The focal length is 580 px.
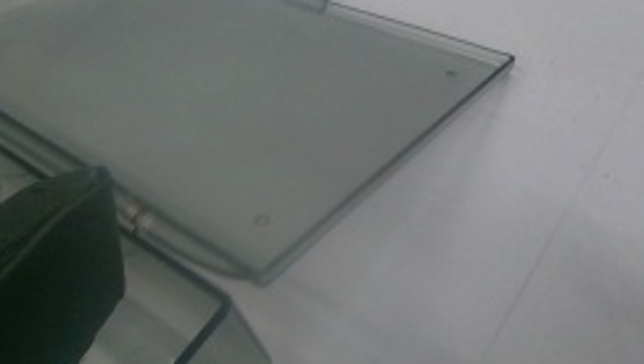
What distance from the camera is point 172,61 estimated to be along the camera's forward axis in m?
0.226

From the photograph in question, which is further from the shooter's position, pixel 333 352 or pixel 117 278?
pixel 333 352

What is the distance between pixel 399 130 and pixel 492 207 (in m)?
0.040

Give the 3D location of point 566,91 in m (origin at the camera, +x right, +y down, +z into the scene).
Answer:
(0.079, -0.029, 0.180)

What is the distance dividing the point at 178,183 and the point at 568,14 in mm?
149

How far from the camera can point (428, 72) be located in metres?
0.197

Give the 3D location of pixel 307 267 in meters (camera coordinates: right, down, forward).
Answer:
(-0.004, 0.023, 0.159)

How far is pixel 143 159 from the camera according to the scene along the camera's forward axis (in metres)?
0.196

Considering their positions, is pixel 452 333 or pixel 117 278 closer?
pixel 117 278

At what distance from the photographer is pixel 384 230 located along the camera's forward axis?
161 mm

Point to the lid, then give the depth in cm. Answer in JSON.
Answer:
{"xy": [178, 101], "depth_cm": 21.1}

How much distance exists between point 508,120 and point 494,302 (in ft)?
0.206

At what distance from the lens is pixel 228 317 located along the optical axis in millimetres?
154

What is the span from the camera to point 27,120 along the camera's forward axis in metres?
0.221

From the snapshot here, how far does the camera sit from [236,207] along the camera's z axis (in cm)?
17.6

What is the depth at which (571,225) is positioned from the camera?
0.496 ft

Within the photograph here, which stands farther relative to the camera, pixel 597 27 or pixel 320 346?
pixel 597 27

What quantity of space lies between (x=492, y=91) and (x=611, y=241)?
0.064 metres
